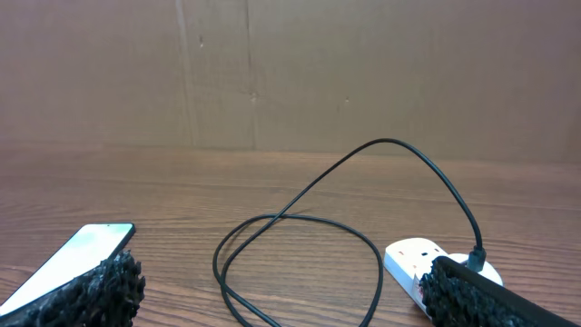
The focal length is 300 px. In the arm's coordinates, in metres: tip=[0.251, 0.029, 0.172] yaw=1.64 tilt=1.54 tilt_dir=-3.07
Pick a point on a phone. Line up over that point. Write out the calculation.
Phone: at (100, 240)
Spot straight below the gripper: below the image
Gap right in the image ≈ -0.248 m
Gap up in the image ≈ 0.223 m
Image right, in the arm's axes = (cos(yaw), sin(yaw)) = (cos(1.64), sin(1.64)) = (-0.069, 0.998)
Image up, in the arm's axes = (-sin(yaw), cos(yaw)) = (-0.998, -0.069)
Move = gap right × image right + gap up × image up = -0.248 × (-0.069, 0.998) + 0.223 × (-0.998, -0.069) = (-0.205, -0.263) m
Target = tip + move = (0.251, 0.029) + (-0.205, -0.263) = (0.046, -0.234) m
Length of the move = √((-0.205)² + (-0.263)²) = 0.333 m
Already lined up (within 0.02 m)? 0.333 ≥ 0.02, so no
